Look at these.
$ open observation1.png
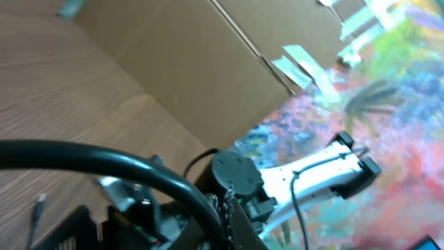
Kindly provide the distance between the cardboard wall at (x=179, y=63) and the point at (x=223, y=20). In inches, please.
I'd say 9.1in.
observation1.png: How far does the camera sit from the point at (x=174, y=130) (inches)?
The depth is 35.6in.
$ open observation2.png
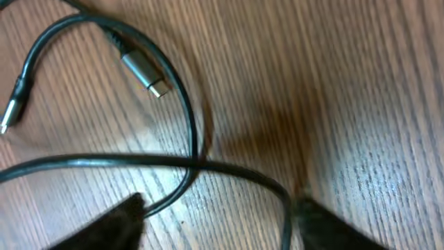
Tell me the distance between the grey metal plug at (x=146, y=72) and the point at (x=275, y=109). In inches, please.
Close to 2.8in.
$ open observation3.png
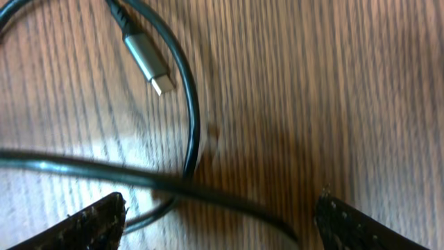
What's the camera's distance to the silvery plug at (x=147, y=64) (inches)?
Maybe 3.9in.
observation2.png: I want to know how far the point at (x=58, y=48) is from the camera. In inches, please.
The camera is 5.6in from the point at (x=58, y=48).
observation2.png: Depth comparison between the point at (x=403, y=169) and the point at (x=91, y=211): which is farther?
I'd go with the point at (x=91, y=211).
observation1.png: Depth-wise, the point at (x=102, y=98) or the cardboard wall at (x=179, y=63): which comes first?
The point at (x=102, y=98).
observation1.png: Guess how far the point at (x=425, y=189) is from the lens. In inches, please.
Roughly 42.9in.
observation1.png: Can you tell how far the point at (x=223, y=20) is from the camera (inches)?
Roughly 32.8in.
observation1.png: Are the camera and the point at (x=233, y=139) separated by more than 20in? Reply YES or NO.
YES
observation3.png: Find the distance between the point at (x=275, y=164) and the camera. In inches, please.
3.9in or so.
